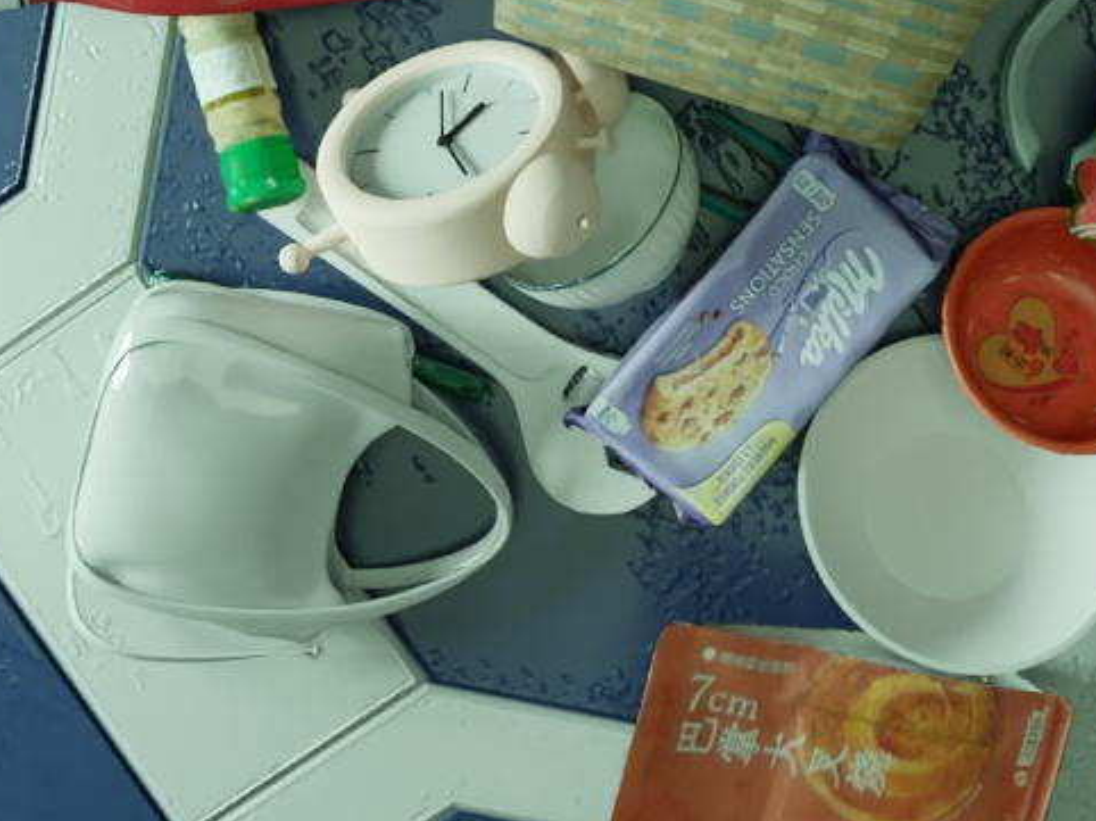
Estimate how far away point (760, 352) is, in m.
1.03
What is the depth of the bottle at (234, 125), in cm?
108.0
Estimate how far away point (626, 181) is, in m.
1.03
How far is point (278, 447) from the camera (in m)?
1.04
